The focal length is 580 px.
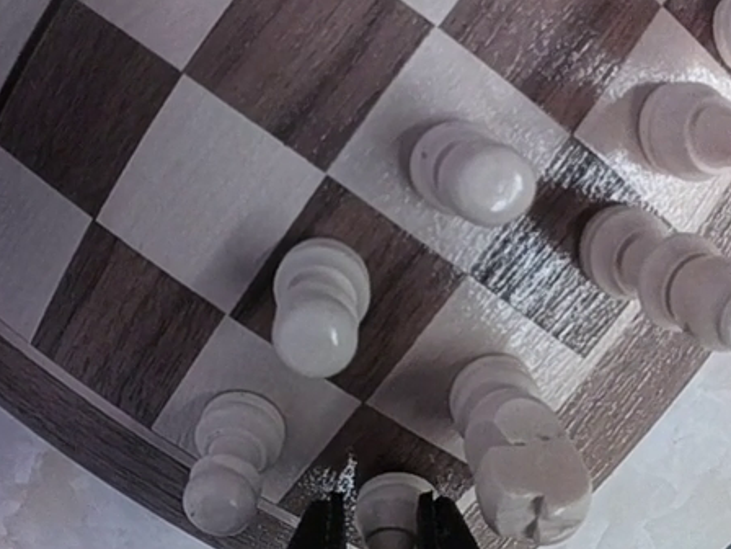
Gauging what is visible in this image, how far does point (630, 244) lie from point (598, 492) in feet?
0.290

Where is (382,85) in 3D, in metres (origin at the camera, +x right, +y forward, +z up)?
(0.003, 0.091, 0.031)

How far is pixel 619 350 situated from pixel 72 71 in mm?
114

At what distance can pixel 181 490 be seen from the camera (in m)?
0.112

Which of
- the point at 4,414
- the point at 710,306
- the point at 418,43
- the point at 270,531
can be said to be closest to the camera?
the point at 710,306

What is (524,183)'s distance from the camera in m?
0.069

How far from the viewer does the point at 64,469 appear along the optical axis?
0.459 feet

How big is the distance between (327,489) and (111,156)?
76 mm

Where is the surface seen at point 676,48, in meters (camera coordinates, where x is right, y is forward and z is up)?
(0.057, 0.089, 0.041)

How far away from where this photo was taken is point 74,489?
0.464 feet

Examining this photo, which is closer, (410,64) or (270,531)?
(410,64)

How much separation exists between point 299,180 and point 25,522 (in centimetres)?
14.1

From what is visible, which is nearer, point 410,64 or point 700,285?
point 700,285

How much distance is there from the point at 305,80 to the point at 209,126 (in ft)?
0.058

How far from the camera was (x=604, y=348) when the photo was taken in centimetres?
10.5

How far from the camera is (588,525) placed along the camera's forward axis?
14.6cm

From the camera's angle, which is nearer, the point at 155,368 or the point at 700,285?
the point at 700,285

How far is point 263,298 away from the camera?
0.329 ft

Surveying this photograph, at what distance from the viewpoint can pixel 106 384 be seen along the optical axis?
0.104 m

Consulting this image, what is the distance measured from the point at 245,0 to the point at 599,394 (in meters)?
0.098

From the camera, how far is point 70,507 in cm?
14.3

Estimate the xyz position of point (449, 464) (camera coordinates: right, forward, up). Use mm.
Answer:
(17, 111, -38)

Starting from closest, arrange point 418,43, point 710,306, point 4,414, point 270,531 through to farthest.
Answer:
point 710,306 < point 418,43 < point 270,531 < point 4,414
